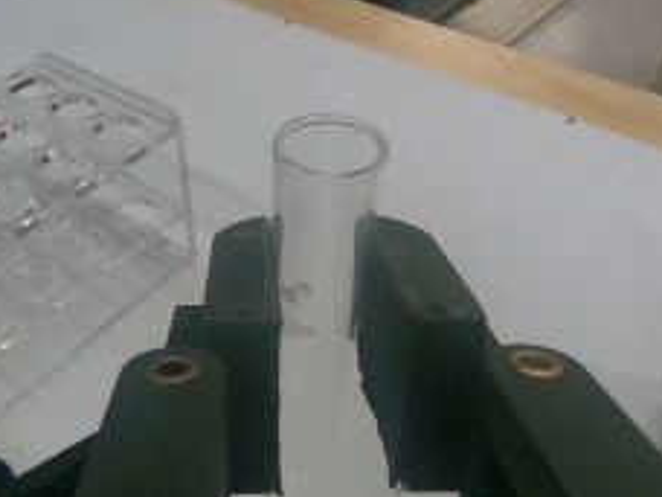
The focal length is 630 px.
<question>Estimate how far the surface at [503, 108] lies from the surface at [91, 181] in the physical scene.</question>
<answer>about 25.6cm</answer>
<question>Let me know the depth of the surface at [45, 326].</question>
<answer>about 22.1cm</answer>
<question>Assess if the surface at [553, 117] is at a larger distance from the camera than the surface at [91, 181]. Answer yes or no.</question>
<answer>yes</answer>
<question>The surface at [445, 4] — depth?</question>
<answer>about 180.9cm</answer>
